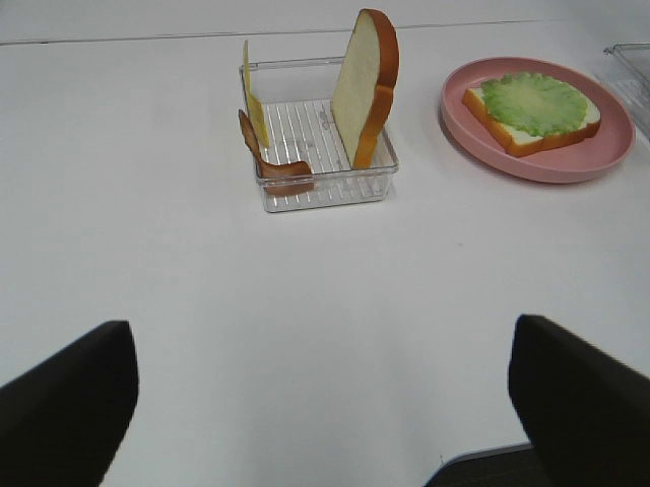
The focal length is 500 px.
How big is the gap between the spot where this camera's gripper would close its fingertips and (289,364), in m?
0.273

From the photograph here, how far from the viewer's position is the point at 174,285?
1.387 ft

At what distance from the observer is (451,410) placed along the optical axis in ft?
1.197

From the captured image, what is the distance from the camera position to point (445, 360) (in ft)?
1.281

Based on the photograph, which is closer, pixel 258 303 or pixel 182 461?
pixel 182 461

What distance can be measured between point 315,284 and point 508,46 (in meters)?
0.489

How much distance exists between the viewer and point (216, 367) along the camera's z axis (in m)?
0.377

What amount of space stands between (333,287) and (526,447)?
0.602ft

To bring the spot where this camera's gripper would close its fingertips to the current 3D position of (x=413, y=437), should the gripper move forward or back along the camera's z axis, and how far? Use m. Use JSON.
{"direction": "forward", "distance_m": 0.230}

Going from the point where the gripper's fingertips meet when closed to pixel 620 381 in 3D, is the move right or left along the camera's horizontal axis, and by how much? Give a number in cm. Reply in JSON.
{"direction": "right", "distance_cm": 5.1}

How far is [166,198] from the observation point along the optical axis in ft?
1.597

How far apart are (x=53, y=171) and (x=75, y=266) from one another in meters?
0.127

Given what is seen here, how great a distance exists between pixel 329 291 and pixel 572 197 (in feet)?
0.913

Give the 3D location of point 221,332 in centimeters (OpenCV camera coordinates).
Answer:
(-8.0, 8.8, 39.6)

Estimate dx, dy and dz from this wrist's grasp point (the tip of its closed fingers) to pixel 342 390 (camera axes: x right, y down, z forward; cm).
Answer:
(1.4, 9.3, 25.0)

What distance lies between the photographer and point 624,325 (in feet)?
1.377

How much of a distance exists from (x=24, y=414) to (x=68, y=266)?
391 mm

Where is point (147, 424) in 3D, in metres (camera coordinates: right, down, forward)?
(-0.121, 0.140, 0.348)

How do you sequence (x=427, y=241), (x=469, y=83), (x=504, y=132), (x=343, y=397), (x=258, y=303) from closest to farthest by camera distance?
(x=343, y=397)
(x=258, y=303)
(x=427, y=241)
(x=504, y=132)
(x=469, y=83)

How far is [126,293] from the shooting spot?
415 mm

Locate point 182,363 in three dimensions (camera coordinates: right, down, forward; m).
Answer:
(-0.106, 0.107, 0.378)

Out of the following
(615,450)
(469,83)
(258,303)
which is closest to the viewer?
(615,450)

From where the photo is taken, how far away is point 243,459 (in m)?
0.337

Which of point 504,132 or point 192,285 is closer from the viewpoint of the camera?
point 192,285

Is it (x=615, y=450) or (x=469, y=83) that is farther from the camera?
(x=469, y=83)

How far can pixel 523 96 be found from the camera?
576 millimetres

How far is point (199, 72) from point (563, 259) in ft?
1.526
